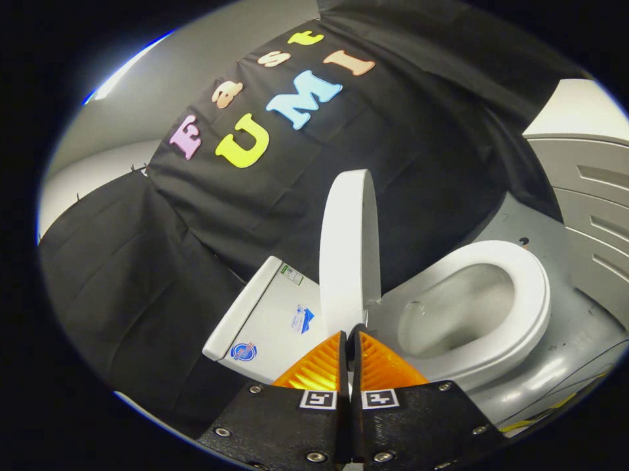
Which is farther away in this picture, the seat at (521, 294) or the tank at (270, 321)?
Answer: the tank
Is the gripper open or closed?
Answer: The gripper is closed.
What distance separates pixel (194, 326) from the camera? In cm, please.
Answer: about 84.5 centimetres
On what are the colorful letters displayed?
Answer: On a black cloth backdrop
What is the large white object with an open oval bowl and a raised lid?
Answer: A toilet
